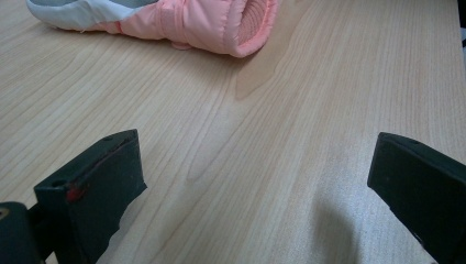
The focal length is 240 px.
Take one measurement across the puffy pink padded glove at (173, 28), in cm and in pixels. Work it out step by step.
Actual size ≈ 16.8 cm
Edges: (64, 28), (270, 28)
Size in the image = 270 − 64 = 206 px
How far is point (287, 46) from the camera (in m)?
0.177
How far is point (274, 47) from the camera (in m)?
0.177
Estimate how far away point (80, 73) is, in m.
0.168
